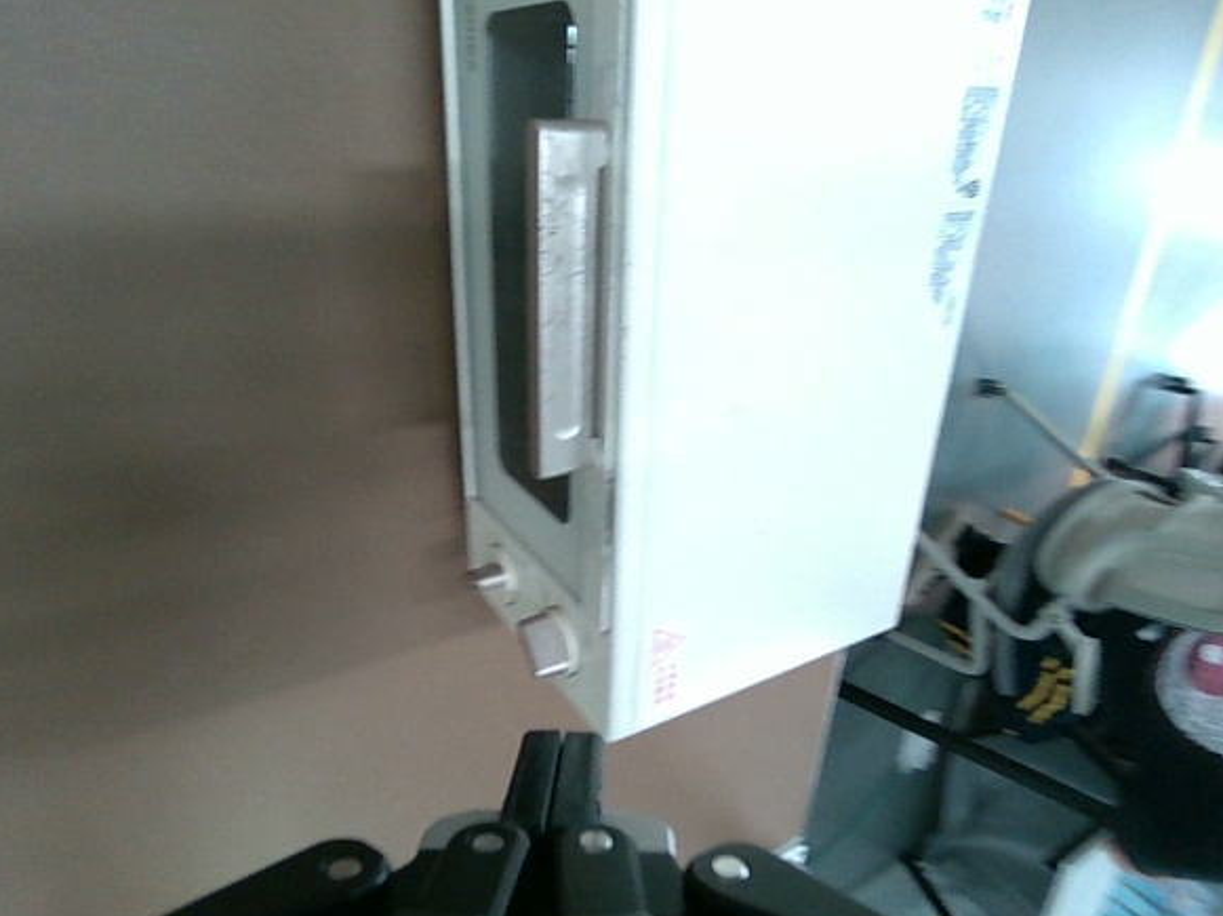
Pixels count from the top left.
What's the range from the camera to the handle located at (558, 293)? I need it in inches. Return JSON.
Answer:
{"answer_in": 11.8}
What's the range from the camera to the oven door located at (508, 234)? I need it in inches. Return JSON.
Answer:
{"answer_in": 15.3}
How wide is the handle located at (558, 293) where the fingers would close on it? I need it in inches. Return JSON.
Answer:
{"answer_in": 1.1}
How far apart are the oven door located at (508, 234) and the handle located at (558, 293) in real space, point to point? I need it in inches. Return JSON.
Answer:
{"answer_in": 4.1}
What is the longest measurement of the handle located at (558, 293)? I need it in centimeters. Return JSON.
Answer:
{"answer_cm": 13.5}
